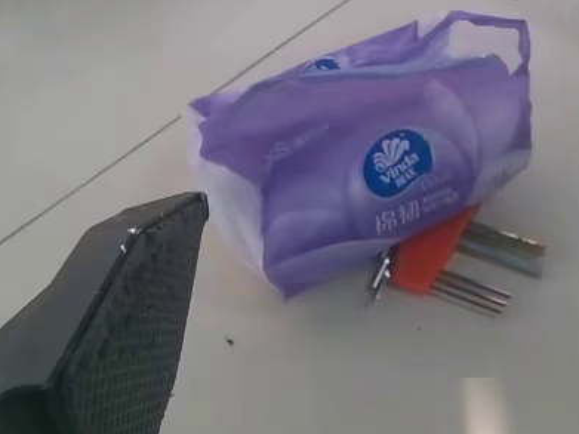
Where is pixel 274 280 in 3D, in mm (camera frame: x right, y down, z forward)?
(-5, 23, 218)

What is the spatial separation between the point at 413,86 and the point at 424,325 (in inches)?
3.50

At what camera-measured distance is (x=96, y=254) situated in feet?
0.25

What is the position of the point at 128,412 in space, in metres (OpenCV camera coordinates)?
(-0.019, 0.023, 0.073)

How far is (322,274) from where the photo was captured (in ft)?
0.72

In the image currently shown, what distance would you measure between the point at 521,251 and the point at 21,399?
209 millimetres

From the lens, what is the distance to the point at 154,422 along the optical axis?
82mm

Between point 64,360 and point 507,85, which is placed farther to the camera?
point 507,85

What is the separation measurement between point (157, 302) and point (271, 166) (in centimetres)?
13.1

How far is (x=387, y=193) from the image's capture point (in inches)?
8.38

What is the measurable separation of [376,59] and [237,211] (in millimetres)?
81

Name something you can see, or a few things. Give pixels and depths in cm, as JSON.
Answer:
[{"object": "hex key holder", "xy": [440, 251], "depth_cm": 23.1}, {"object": "purple packet", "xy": [369, 148], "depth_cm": 20.9}]

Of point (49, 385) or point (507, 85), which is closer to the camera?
point (49, 385)

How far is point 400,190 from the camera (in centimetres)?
21.3

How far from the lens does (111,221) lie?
0.09 metres

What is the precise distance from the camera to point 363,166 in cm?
21.1

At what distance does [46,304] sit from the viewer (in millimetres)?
69

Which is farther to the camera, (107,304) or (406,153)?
(406,153)
